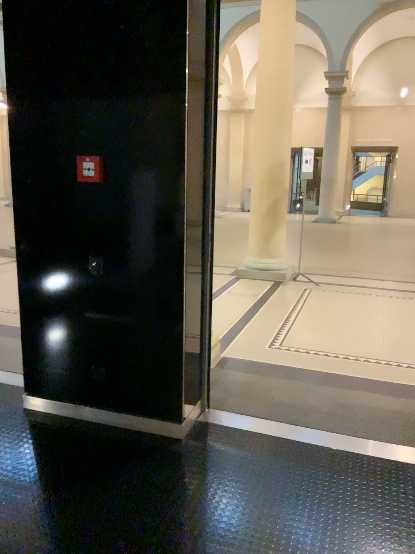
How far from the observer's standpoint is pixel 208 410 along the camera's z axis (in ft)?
9.69

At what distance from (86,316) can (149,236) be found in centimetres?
61

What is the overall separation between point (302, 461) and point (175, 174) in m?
1.60

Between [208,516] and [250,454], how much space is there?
1.63ft

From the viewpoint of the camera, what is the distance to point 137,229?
250 cm

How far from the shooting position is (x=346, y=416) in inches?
115

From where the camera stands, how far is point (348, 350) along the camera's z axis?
4002 millimetres

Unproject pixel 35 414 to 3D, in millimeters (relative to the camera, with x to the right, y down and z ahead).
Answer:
(-1024, 818, 2837)

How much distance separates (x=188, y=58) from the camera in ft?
7.34

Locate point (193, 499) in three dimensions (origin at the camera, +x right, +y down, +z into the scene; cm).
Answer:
(-7, 102, 219)

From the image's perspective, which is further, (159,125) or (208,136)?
(208,136)

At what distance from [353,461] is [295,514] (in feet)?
1.70

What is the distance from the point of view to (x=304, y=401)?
3.11 m

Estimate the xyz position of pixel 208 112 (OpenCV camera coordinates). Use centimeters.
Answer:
(1, -90, 257)

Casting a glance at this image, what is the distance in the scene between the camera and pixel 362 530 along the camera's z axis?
2025 millimetres

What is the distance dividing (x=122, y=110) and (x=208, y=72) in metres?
0.51

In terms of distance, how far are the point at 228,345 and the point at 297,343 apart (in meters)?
0.61

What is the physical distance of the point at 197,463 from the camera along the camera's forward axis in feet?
8.00

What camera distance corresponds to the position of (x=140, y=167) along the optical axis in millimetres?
2413
